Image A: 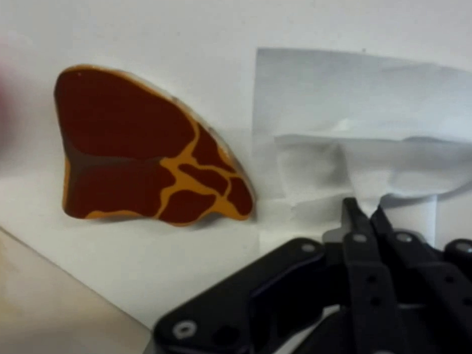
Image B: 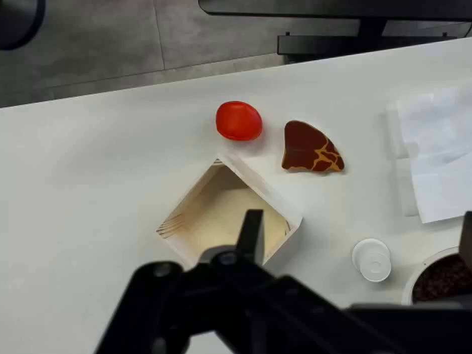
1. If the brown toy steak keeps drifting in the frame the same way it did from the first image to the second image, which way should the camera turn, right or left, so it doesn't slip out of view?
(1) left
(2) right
2
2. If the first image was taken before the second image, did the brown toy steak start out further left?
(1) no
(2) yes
2
